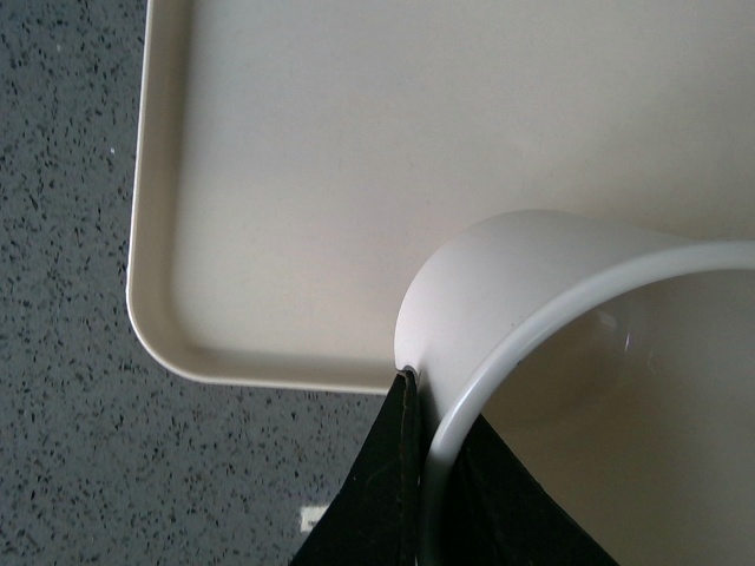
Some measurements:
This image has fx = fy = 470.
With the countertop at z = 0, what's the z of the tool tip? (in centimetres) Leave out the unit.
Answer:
9.8
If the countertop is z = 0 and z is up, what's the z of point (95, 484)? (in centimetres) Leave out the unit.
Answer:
0.0
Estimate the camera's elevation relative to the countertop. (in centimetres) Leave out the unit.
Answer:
19.5
